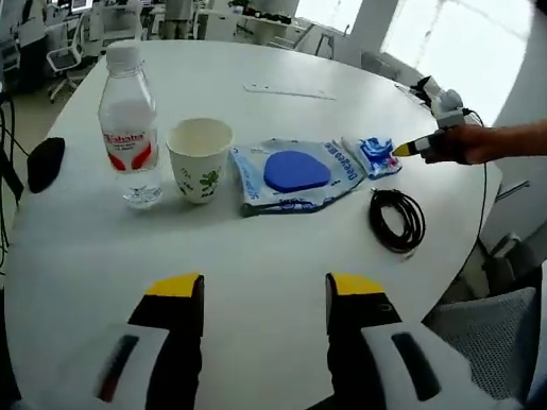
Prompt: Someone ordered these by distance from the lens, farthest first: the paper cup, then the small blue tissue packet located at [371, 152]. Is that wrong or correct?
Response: Wrong

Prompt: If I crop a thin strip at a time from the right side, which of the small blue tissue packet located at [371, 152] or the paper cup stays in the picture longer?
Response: The paper cup

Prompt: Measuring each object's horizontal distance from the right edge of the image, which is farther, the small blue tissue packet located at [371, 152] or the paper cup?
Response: The paper cup

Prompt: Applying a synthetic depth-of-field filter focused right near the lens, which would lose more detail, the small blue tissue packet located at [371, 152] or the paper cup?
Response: The small blue tissue packet

